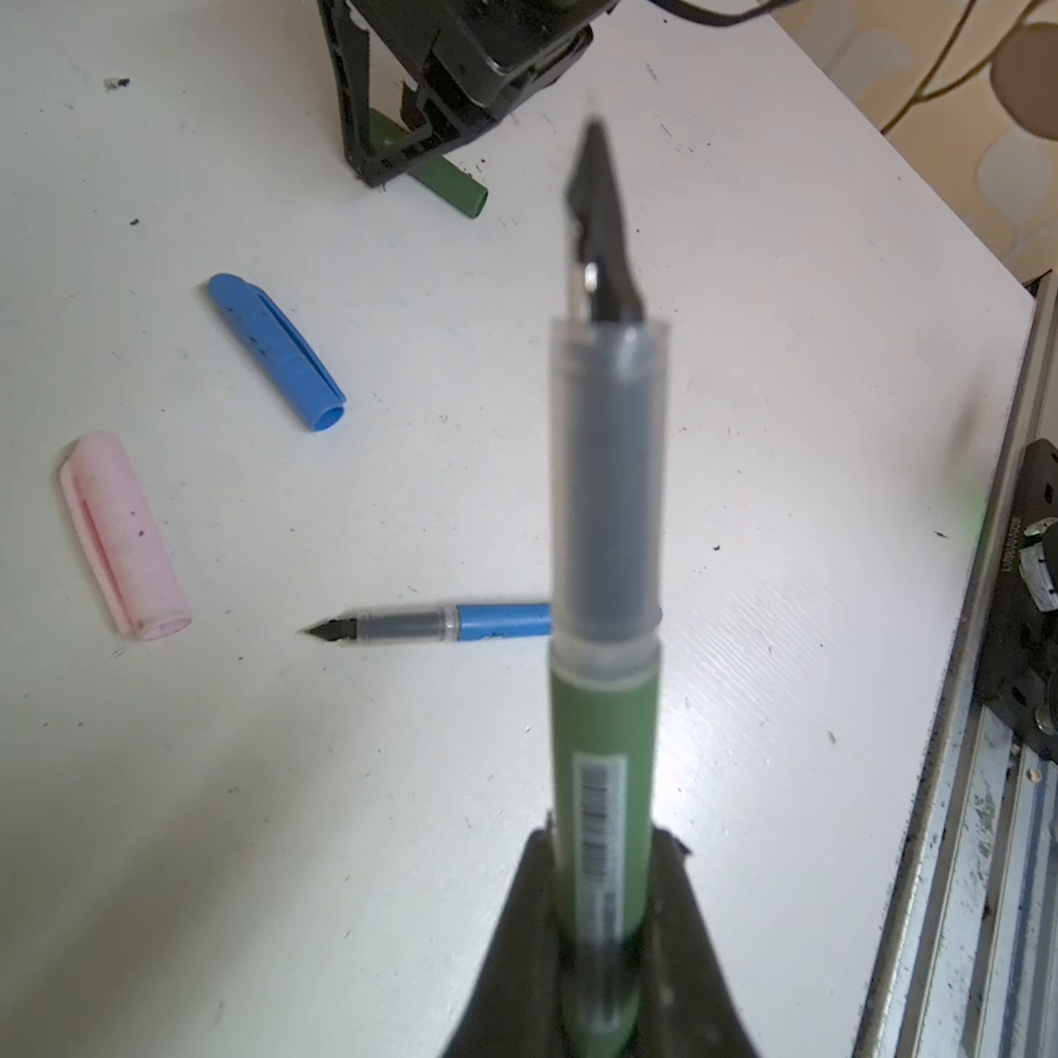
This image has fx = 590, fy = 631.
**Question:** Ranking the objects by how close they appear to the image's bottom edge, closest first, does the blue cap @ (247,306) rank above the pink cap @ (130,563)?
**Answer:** no

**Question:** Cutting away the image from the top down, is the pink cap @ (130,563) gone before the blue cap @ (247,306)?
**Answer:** no

